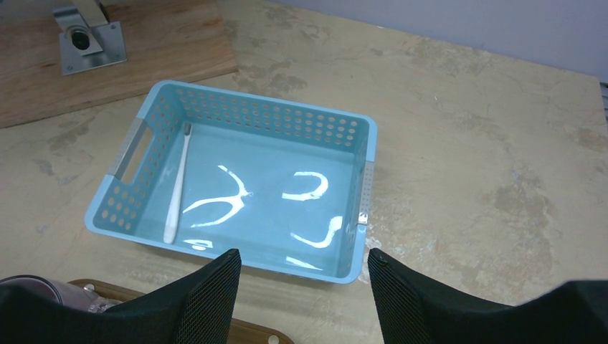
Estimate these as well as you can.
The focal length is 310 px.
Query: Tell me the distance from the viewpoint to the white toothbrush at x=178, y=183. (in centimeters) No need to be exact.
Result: about 43 cm
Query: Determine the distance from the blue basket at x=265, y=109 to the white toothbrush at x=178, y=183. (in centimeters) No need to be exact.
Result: about 16 cm
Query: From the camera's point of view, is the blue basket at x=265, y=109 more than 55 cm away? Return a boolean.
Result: false
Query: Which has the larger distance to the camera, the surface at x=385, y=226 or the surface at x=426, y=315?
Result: the surface at x=385, y=226
